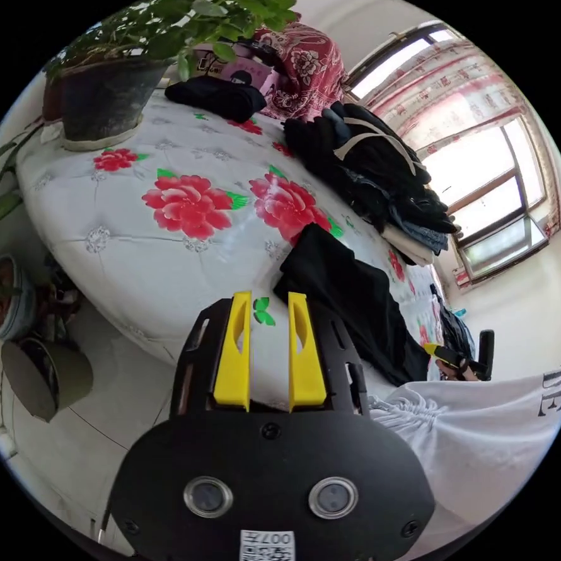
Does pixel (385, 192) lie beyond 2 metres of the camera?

No

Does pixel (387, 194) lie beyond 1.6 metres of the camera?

No

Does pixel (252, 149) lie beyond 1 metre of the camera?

No

